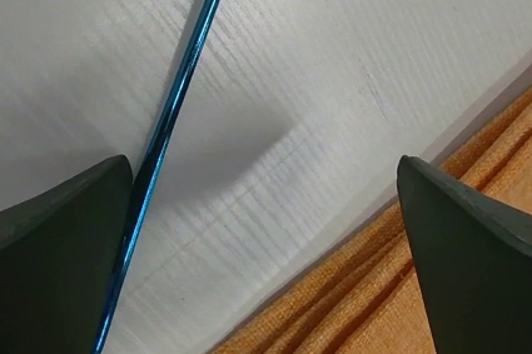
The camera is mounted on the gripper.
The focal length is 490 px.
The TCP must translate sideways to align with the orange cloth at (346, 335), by 3 centimeters right.
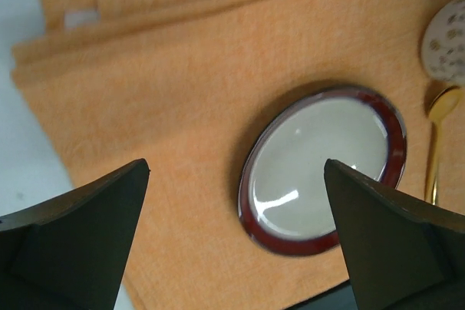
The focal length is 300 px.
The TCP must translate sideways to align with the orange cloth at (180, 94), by 5 centimeters left.
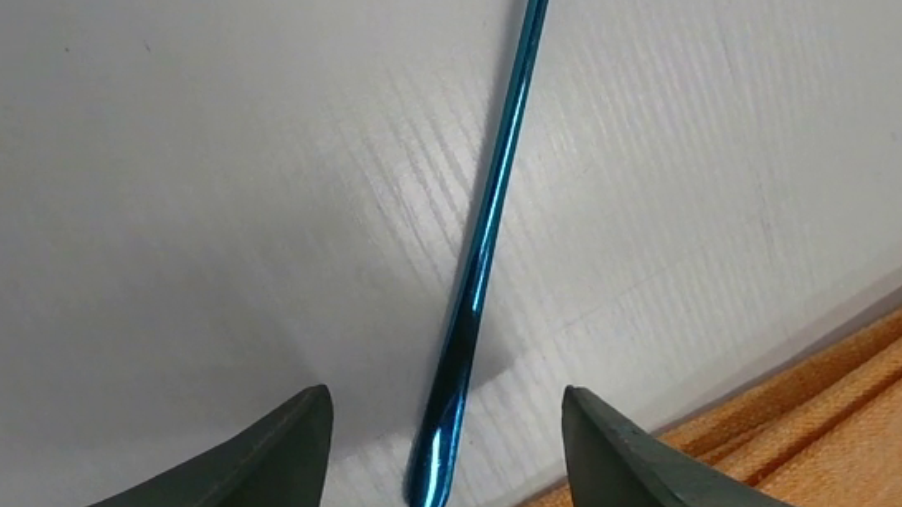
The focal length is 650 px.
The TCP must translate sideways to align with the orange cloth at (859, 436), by 12 centimeters right.
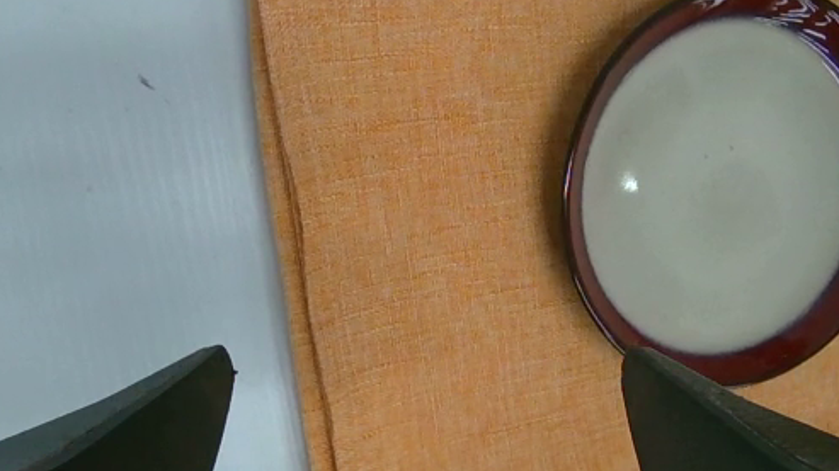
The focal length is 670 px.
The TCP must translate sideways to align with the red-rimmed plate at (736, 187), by 16 centimeters right.
